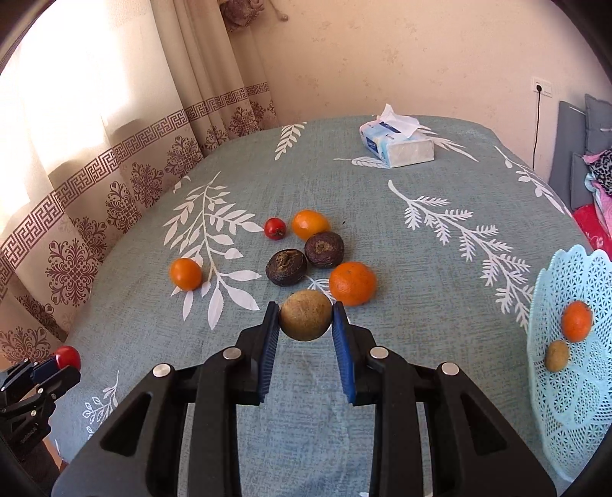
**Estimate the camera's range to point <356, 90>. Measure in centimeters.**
95.0 centimeters

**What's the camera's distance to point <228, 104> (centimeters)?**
73.6 centimeters

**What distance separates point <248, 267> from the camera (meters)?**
0.265 meters

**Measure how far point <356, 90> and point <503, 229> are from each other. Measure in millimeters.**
1070 millimeters

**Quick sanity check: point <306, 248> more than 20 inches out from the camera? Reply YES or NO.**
NO

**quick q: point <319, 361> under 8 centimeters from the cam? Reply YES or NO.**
NO

